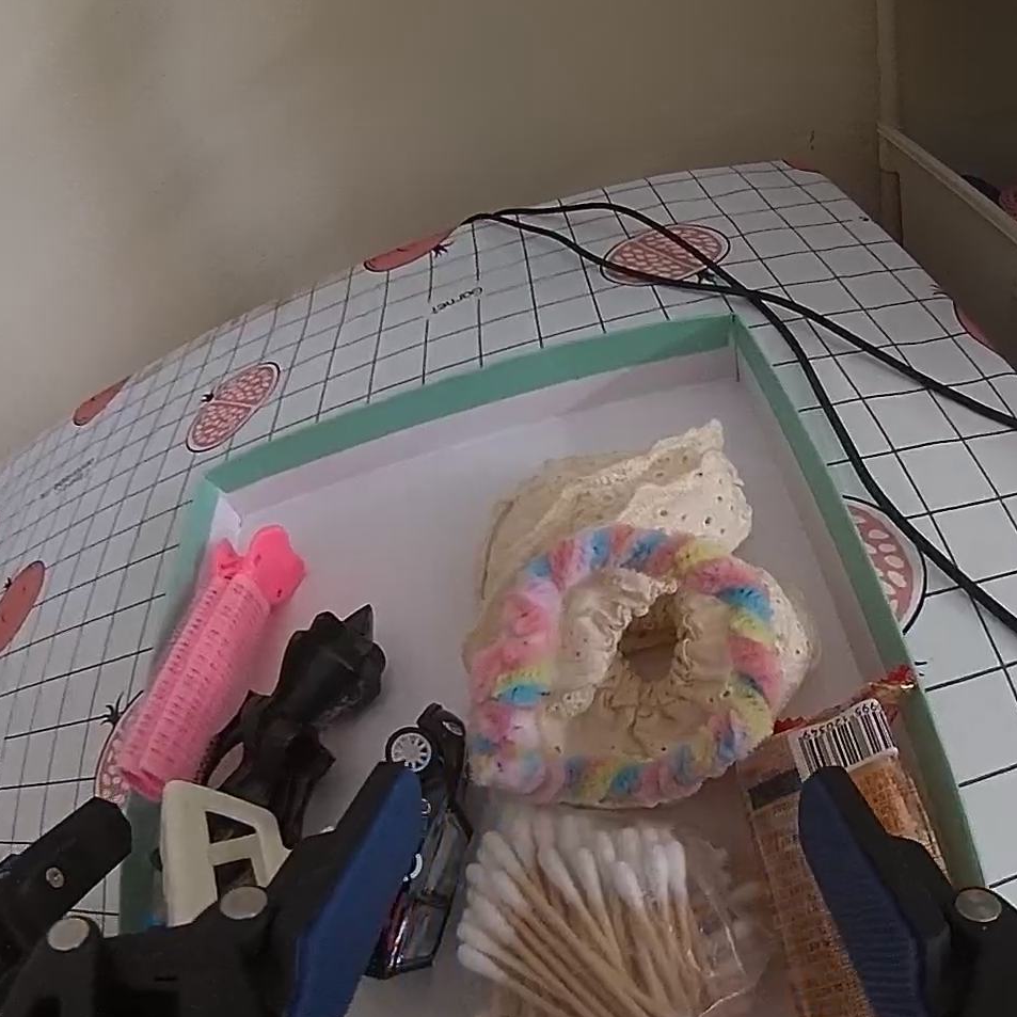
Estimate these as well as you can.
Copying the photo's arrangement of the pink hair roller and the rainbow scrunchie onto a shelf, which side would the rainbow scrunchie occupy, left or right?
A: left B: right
B

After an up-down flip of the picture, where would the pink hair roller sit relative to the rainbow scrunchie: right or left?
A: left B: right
A

